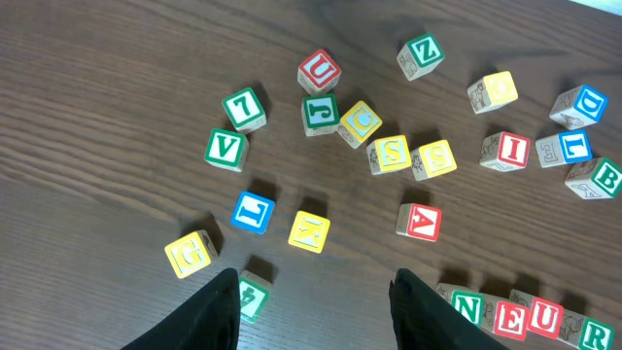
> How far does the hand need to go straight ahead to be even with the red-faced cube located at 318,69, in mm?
236 millimeters
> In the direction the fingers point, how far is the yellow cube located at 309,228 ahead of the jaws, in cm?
15.5 centimeters
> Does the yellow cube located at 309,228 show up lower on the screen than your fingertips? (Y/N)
N
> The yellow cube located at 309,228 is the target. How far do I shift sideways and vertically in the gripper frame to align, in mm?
3 millimeters left / 90 millimeters down
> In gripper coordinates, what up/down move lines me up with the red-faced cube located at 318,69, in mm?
31 millimeters up
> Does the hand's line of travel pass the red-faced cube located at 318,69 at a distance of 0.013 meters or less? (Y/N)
N
